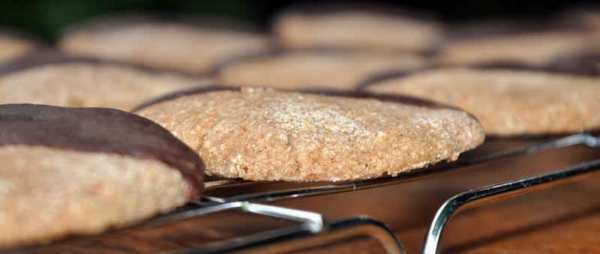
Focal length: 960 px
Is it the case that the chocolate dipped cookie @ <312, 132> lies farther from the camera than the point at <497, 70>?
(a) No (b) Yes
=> a
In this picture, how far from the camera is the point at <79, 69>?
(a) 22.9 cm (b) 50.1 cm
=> a
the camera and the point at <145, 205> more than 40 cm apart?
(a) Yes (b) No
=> b
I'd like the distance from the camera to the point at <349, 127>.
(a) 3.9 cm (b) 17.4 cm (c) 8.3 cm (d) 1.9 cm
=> b
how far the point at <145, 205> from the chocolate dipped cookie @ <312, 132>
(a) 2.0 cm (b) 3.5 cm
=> b
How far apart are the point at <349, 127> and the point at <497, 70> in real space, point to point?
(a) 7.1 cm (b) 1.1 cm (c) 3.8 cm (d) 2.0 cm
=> a
